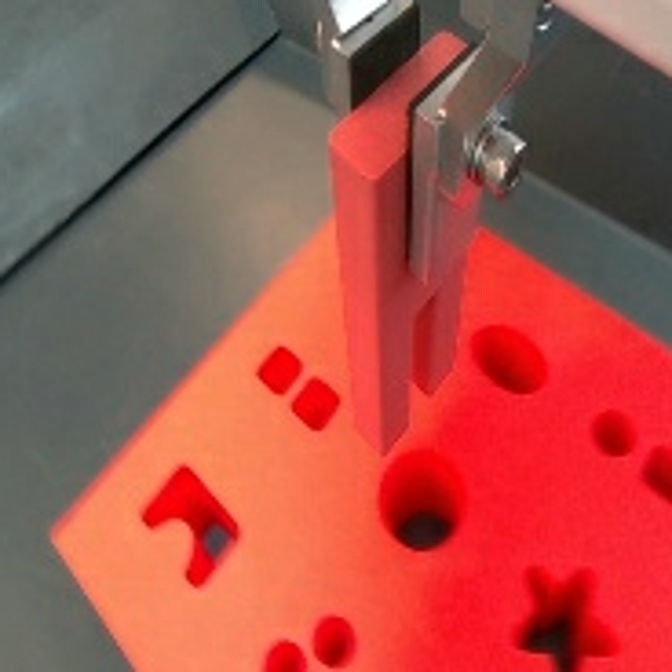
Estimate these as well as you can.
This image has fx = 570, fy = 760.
additional distance pixel column 432, row 421 beyond pixel column 403, row 228 (cm):
12.5
the peg seen at column 378, row 272 or pixel column 23, row 191 farther away:
pixel column 23, row 191
pixel column 315, row 220/pixel column 374, row 381 closer to camera:
pixel column 374, row 381
real distance the peg seen at column 378, row 272 to pixel column 374, row 381 (cm):
3.8
Distance (pixel column 315, row 220, pixel column 666, row 231) (cm):
22.9
point-to-point distance pixel column 432, row 421–pixel column 403, row 228 (cm):
13.7
